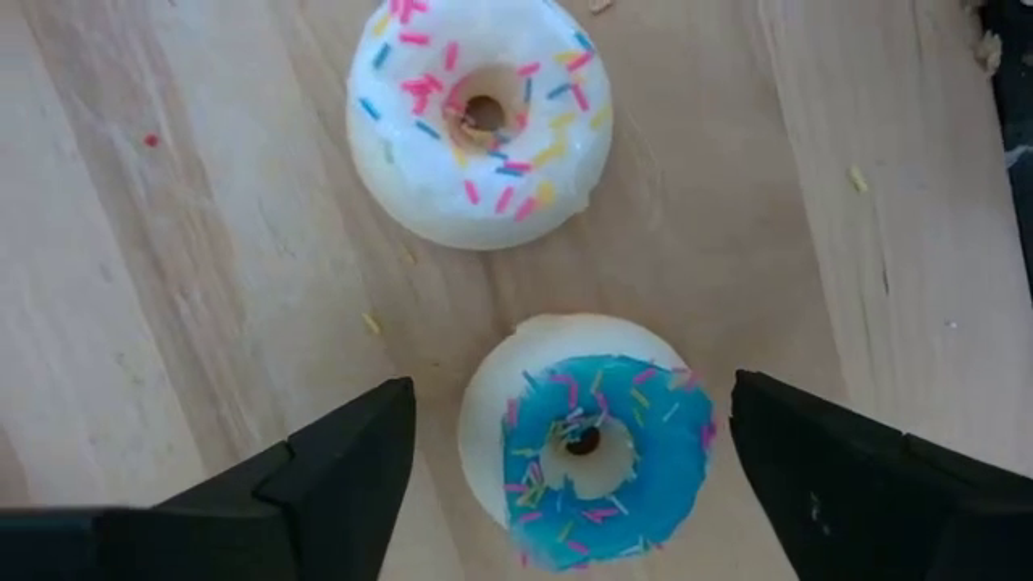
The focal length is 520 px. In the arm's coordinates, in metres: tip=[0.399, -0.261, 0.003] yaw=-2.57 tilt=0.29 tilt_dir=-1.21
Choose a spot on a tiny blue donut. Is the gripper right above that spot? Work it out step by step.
Tiny blue donut: pixel (585, 439)
Going straight down, the gripper lands at: (568, 386)
Offset right in the picture ≈ 0.003 m
Offset up in the picture ≈ -0.010 m
Picture right, in the arm's axes = (cos(yaw), sin(yaw)) = (cos(-2.57), sin(-2.57)) = (-0.841, -0.541)
Picture up, in the arm's axes = (-sin(yaw), cos(yaw)) = (0.541, -0.841)
Move = offset right × picture right + offset up × picture up = 0.003 × (-0.841, -0.541) + (-0.010) × (0.541, -0.841) = (-0.008, 0.007) m
Target = tip + move = (0.399, -0.261) + (-0.008, 0.007) = (0.391, -0.254) m
Distance to move = √((-0.008)² + 0.007²) = 0.011 m
Lined up (within 0.02 m)? 0.011 < 0.02, so yes
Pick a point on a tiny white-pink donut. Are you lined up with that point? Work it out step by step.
Tiny white-pink donut: pixel (481, 118)
Going straight down, the gripper lands at: (568, 386)
Offset right in the picture ≈ -0.018 m
Offset up in the picture ≈ 0.052 m
Picture right, in the arm's axes = (cos(yaw), sin(yaw)) = (cos(-2.57), sin(-2.57)) = (-0.841, -0.541)
Picture up, in the arm's axes = (-sin(yaw), cos(yaw)) = (0.541, -0.841)
Move = offset right × picture right + offset up × picture up = -0.018 × (-0.841, -0.541) + 0.052 × (0.541, -0.841) = (0.043, -0.034) m
Target = tip + move = (0.399, -0.261) + (0.043, -0.034) = (0.442, -0.295) m
Distance to move = √(0.043² + (-0.034)²) = 0.055 m
Lined up (within 0.02 m)? 0.055 ≥ 0.02, so no
